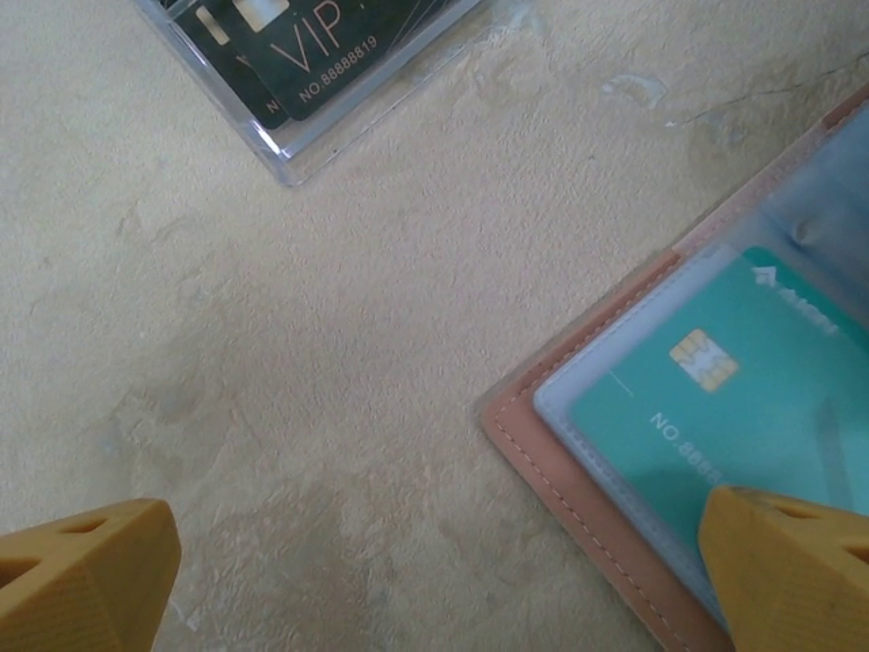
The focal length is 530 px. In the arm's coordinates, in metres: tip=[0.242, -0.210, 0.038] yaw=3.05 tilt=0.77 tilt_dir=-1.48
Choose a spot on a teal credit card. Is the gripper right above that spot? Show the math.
Teal credit card: at (727, 408)
Spot straight below the gripper: (452, 510)
Error right in the picture ≈ 0.055 m
Error up in the picture ≈ 0.019 m
Picture right, in the arm's axes = (cos(yaw), sin(yaw)) = (cos(3.05), sin(3.05)) = (-0.996, 0.091)
Picture up, in the arm's axes = (-sin(yaw), cos(yaw)) = (-0.091, -0.996)
Move = error right × picture right + error up × picture up = 0.055 × (-0.996, 0.091) + 0.019 × (-0.091, -0.996) = (-0.057, -0.014) m
Goal = tip + move = (0.242, -0.210) + (-0.057, -0.014) = (0.185, -0.224) m
Distance to move = √((-0.057)² + (-0.014)²) = 0.059 m
Lined up (within 0.02 m)? 0.059 ≥ 0.02, so no
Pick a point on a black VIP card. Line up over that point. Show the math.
Black VIP card: at (319, 68)
Spot straight below the gripper: (452, 510)
Error right in the picture ≈ -0.031 m
Error up in the picture ≈ 0.107 m
Picture right, in the arm's axes = (cos(yaw), sin(yaw)) = (cos(3.05), sin(3.05)) = (-0.996, 0.091)
Picture up, in the arm's axes = (-sin(yaw), cos(yaw)) = (-0.091, -0.996)
Move = error right × picture right + error up × picture up = -0.031 × (-0.996, 0.091) + 0.107 × (-0.091, -0.996) = (0.021, -0.109) m
Goal = tip + move = (0.242, -0.210) + (0.021, -0.109) = (0.263, -0.319) m
Distance to move = √(0.021² + (-0.109)²) = 0.111 m
Lined up already (within 0.02 m)? 0.111 ≥ 0.02, so no
